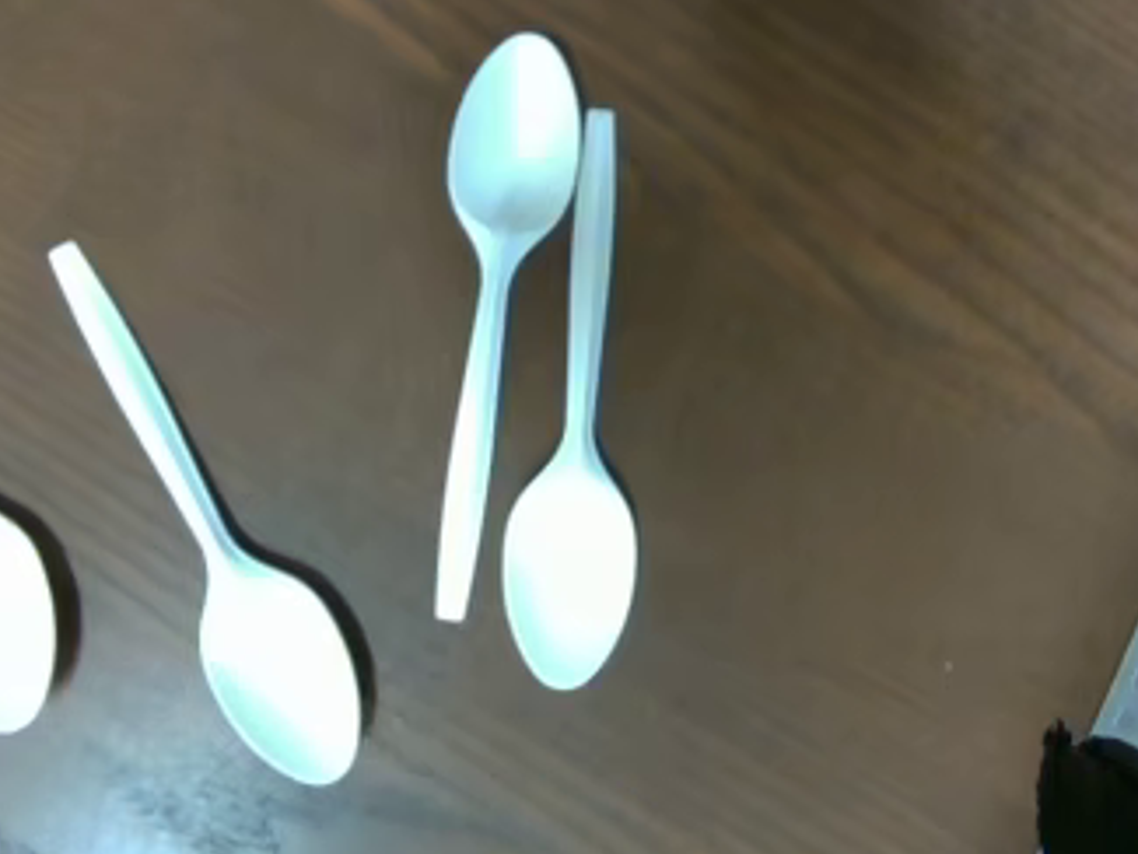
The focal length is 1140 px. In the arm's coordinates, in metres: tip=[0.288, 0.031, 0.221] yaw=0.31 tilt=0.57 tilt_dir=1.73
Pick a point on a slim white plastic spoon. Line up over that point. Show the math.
Slim white plastic spoon: pixel (516, 134)
Where the gripper would land: (419, 603)
Gap right in the picture ≈ 0.026 m
Gap up in the picture ≈ 0.133 m
Picture right, in the arm's axes = (cos(yaw), sin(yaw)) = (cos(0.31), sin(0.31)) = (0.952, 0.305)
Picture up, in the arm's axes = (-sin(yaw), cos(yaw)) = (-0.305, 0.952)
Move = gap right * picture right + gap up * picture up = 0.026 * (0.952, 0.305) + 0.133 * (-0.305, 0.952) = (-0.016, 0.135) m
Goal = tip + move = (0.288, 0.031) + (-0.016, 0.135) = (0.272, 0.166) m
Distance to move = sqrt((-0.016)^2 + 0.135^2) = 0.136 m
Lined up before moving (within 0.02 m)? 0.136 >= 0.02, so no
